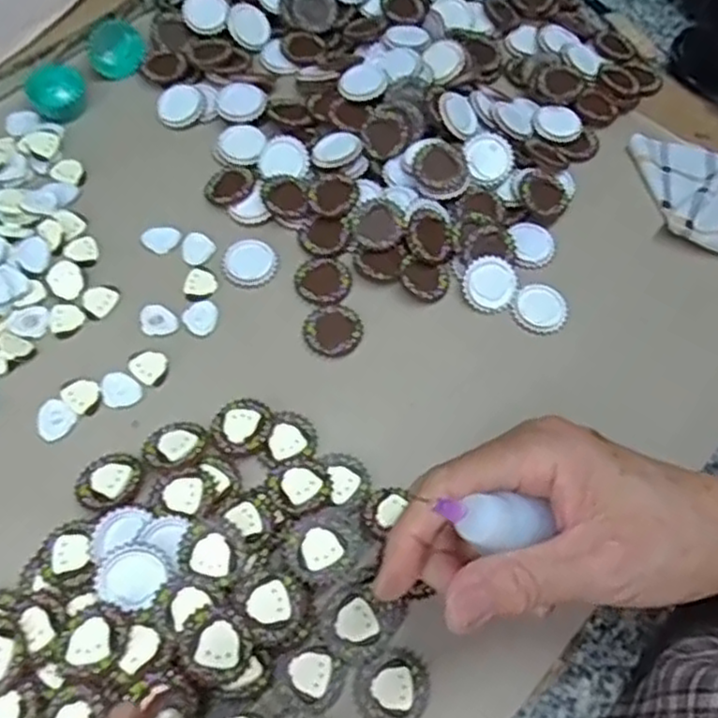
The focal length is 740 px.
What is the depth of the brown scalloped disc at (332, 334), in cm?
36.7
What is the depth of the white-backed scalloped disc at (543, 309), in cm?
37.6
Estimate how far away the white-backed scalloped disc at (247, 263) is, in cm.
38.3
